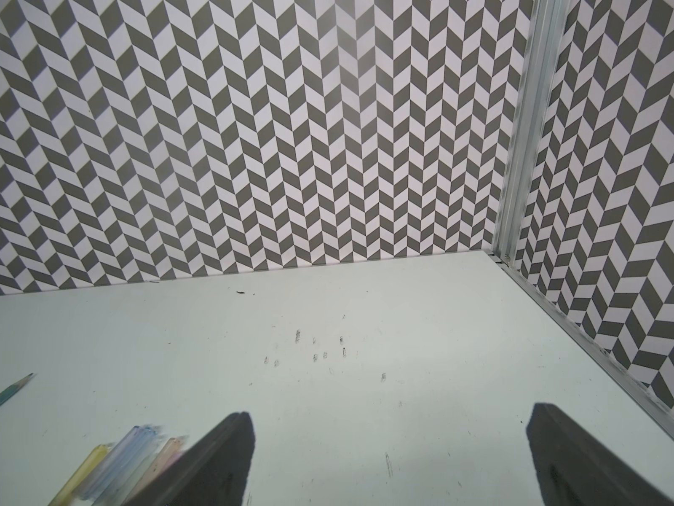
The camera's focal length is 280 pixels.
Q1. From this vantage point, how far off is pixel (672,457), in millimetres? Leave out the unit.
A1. 175

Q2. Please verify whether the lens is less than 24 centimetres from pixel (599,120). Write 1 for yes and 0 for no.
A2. 0

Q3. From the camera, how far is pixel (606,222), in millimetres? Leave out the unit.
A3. 302

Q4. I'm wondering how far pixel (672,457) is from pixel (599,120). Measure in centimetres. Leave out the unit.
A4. 32.8

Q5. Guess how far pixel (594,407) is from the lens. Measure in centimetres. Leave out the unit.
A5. 21.6

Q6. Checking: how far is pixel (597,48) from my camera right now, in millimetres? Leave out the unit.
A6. 304

